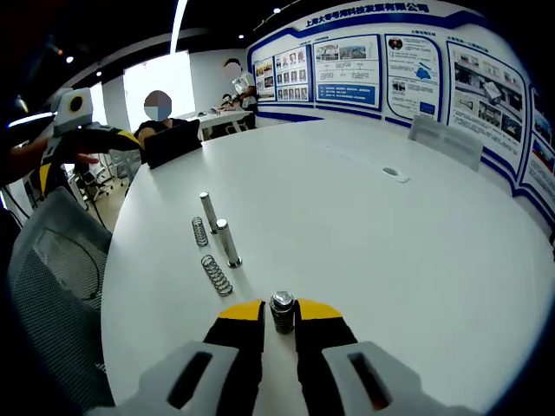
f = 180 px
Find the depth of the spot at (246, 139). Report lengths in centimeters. 66.7 cm
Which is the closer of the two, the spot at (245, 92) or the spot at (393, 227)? the spot at (393, 227)
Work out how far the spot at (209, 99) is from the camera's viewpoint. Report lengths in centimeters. 362.9 cm
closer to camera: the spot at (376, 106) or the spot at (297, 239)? the spot at (297, 239)
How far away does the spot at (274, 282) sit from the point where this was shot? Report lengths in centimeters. 17.5 cm
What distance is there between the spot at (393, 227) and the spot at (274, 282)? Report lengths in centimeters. 18.0 cm
